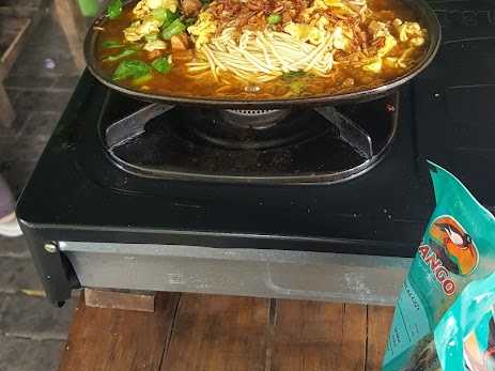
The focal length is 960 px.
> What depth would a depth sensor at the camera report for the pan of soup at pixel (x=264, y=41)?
0.970 metres
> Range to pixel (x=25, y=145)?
1.851 metres
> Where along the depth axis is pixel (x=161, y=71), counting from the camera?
0.960 metres
